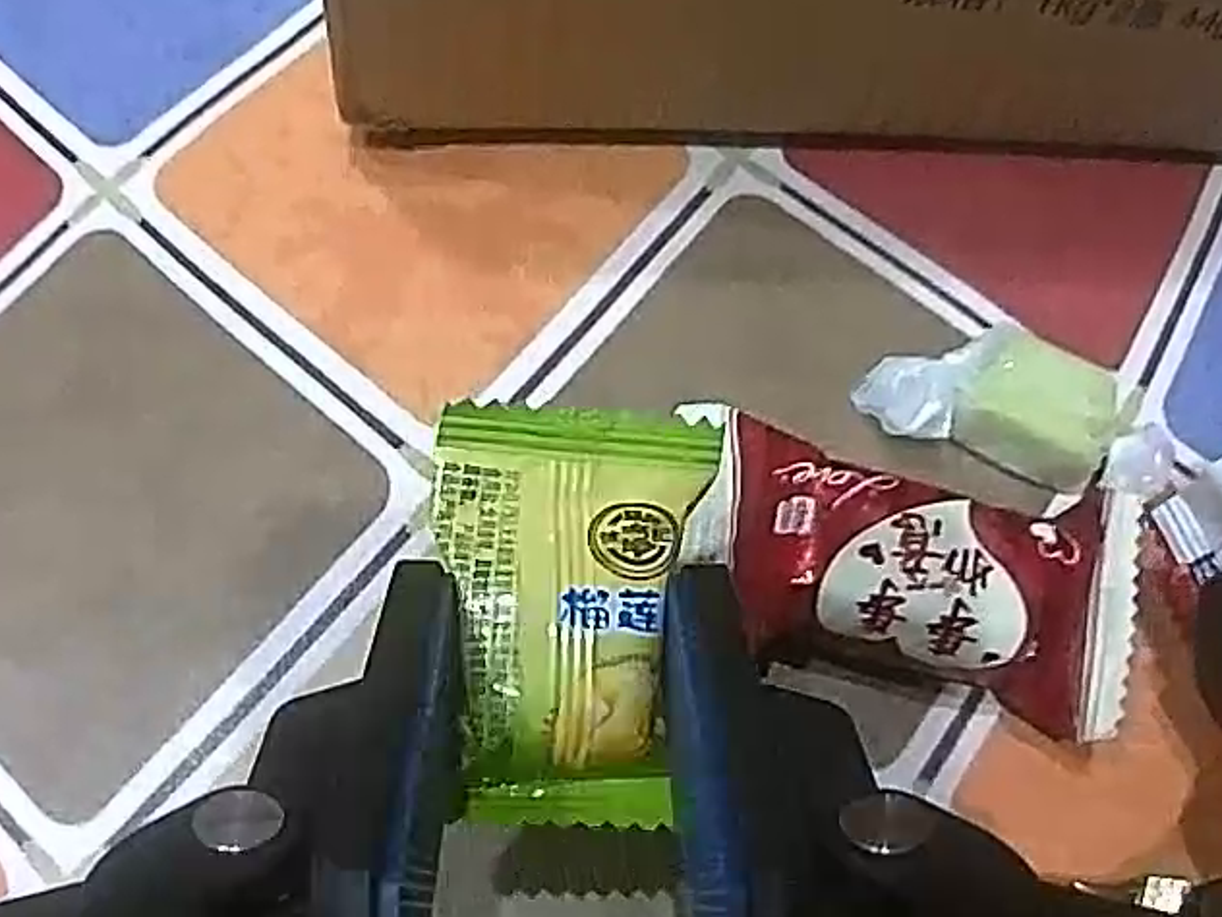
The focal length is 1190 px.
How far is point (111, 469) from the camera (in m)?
0.160
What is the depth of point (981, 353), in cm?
16.7
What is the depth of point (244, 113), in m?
0.195
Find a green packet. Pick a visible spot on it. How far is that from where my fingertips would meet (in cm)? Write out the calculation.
Where the fingertips would meet: at (556, 607), depth ≈ 13.1 cm
Green packet: at (555, 505), depth ≈ 12.0 cm
Ahead = object depth - fingertip depth = 12.0 - 13.1 = -1.1 cm
Right of the fingertips ≈ 0.0 cm
Down from the fingertips ≈ -1.4 cm
Distance = √(ahead² + right² + down²) = √((-1.1)² + 0.0² + (-1.4)²) = 1.8 cm
